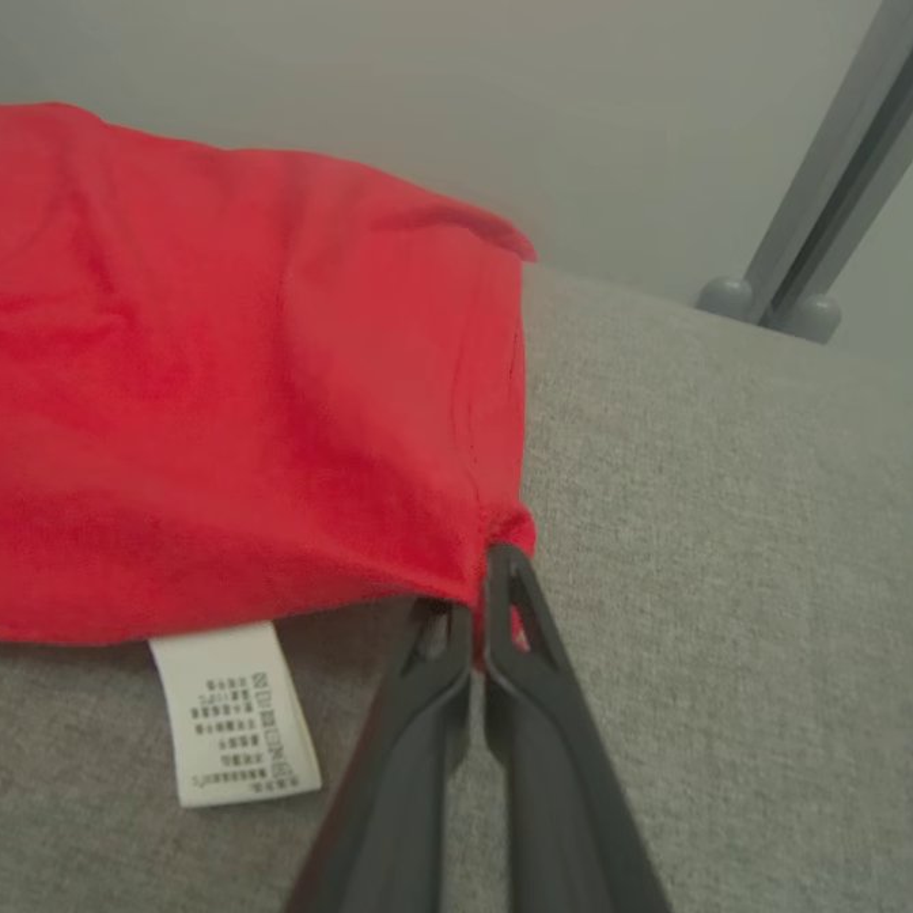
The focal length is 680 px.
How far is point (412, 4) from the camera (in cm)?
47.0
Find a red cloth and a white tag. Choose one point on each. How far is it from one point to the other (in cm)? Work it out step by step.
Red cloth: at (61, 377), depth: about 17.6 cm
White tag: at (235, 658), depth: about 13.5 cm
Gap in the image plane: about 8.6 cm
Depth gap = 17.6 - 13.5 = 4.1 cm
Distance = sqrt(gap in the image plane^2 + depth gap^2) = sqrt(8.6^2 + 4.1^2) = 9.5 cm
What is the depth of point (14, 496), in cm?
14.7
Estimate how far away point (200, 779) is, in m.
0.125
